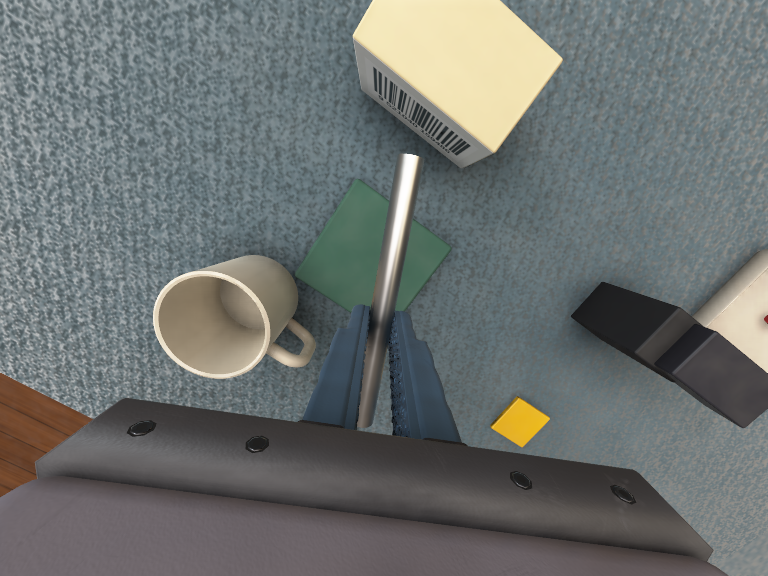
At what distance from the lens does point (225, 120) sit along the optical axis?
11.18 inches

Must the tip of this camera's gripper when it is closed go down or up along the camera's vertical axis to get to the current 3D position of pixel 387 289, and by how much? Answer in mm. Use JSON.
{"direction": "up", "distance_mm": 24}

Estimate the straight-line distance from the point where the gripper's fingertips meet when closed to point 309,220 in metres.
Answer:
0.16

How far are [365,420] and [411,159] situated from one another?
0.17 meters

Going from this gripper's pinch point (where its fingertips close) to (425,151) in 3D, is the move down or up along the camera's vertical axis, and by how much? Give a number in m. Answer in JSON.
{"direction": "up", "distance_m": 0.157}

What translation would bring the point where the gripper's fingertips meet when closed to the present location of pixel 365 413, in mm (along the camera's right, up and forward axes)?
(-10, -62, 2)

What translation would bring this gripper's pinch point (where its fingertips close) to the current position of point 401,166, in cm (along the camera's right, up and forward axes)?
(1.3, 9.3, -3.7)

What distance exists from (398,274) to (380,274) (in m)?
0.01

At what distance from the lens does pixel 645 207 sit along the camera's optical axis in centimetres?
30.8

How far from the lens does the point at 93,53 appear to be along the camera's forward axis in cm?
26.9

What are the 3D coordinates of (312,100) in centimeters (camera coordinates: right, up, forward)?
(-6.6, 17.4, 28.0)

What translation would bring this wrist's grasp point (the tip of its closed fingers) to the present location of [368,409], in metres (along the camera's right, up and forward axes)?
(-0.008, -0.059, 0.002)

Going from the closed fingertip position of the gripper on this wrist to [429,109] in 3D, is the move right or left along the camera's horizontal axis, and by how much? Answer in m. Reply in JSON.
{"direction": "right", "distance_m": 0.035}

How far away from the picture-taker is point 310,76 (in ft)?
0.90

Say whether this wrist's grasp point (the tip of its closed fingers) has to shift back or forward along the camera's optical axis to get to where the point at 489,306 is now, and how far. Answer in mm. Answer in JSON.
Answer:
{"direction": "forward", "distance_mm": 127}

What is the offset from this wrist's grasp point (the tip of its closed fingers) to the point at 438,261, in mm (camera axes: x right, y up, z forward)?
(59, 52, 106)

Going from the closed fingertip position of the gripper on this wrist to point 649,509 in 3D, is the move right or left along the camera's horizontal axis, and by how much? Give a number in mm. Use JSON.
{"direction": "right", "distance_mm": 61}

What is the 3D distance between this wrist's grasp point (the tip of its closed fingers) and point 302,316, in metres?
0.15

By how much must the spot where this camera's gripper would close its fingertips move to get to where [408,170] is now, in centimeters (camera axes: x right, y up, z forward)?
(1.7, 9.1, -3.7)
